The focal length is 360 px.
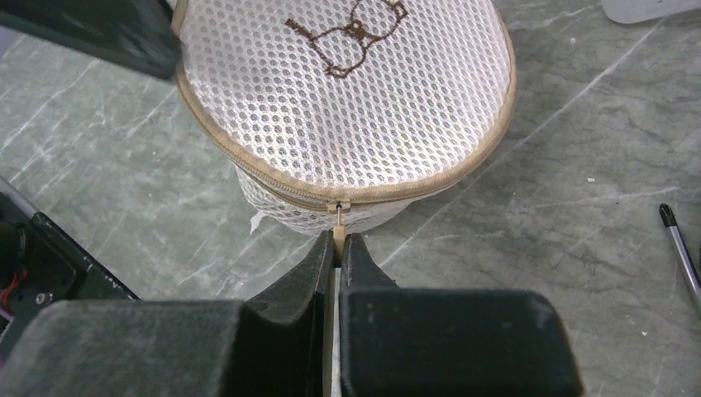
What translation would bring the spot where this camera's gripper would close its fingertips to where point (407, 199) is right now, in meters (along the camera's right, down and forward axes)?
(0.027, -0.017, 0.002)

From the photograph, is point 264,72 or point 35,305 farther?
point 35,305

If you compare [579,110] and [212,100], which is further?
[579,110]

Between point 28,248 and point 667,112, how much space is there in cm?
56.3

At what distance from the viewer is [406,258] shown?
25.8 centimetres

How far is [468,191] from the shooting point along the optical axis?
257 millimetres

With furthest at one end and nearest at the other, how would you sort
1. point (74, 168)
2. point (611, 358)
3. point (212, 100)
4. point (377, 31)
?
point (74, 168)
point (611, 358)
point (377, 31)
point (212, 100)

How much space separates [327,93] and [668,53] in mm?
247

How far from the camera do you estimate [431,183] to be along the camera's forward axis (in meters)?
0.15

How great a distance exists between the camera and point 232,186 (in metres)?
0.32

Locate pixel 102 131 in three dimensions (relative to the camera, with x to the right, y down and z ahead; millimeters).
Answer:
(-283, -72, 394)

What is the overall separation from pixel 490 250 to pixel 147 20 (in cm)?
22.4

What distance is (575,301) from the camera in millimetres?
220

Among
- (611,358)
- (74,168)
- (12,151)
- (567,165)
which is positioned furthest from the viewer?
(12,151)

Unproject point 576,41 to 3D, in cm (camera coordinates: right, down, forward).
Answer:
(16.2, -11.4, 26.2)

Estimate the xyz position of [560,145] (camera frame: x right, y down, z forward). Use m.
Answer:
(0.141, -0.035, 0.246)

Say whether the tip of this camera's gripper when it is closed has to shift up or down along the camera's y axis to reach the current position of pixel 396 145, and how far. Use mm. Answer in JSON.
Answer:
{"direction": "up", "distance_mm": 40}

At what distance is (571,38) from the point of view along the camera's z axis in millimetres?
264

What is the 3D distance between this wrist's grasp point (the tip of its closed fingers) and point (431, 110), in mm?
70

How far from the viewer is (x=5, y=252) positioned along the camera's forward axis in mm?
344

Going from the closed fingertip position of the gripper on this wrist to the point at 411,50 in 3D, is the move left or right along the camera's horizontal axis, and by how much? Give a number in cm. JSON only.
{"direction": "right", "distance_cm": 3.1}

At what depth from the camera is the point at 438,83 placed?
0.16 m

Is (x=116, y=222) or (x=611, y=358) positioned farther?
(x=116, y=222)

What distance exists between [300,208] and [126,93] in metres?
0.36

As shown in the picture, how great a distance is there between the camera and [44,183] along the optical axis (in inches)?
15.81

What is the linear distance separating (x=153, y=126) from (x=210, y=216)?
0.13 meters

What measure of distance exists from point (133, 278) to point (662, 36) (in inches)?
18.28
